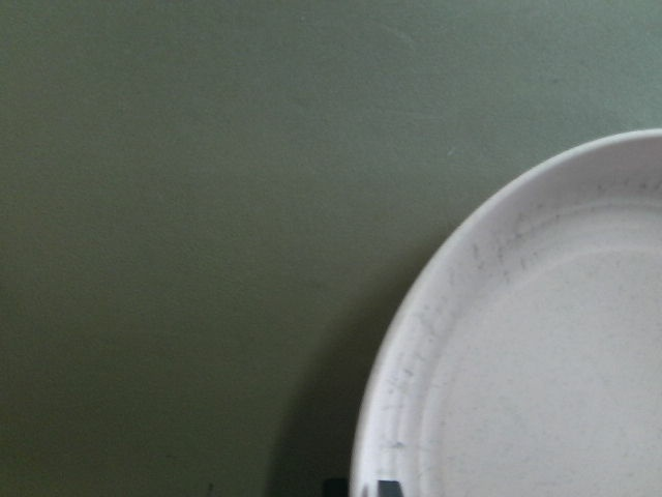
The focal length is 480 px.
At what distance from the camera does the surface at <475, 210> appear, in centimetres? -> From where the picture was taken, the surface at <475, 210> is about 17.8 centimetres away.
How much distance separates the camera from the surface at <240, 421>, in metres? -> Looking through the camera, the surface at <240, 421> is about 0.164 metres away.
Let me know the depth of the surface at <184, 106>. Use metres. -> In this image, the depth of the surface at <184, 106> is roughly 0.161 metres.
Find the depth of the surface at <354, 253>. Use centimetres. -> Measured from the camera, the surface at <354, 253> is 17.1 centimetres away.
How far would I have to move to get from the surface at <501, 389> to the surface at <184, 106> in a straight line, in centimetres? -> A straight line from the surface at <501, 389> to the surface at <184, 106> would be 14.7 centimetres long.
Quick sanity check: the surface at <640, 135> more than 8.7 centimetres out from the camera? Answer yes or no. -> Yes
